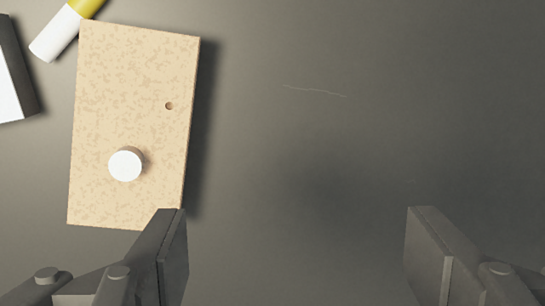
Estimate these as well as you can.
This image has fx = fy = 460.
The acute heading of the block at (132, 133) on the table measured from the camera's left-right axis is 81 deg.
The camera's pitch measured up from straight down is 15 deg.
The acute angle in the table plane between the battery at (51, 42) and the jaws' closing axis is 46 deg.
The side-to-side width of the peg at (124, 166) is 0.017 metres.
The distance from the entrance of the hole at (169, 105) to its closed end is 0.005 metres.
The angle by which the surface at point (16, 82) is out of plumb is 1 deg.
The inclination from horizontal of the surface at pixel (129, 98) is 0 deg.
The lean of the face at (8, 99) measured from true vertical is 90 deg.
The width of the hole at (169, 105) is 0.005 metres.
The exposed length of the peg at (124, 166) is 0.013 metres.
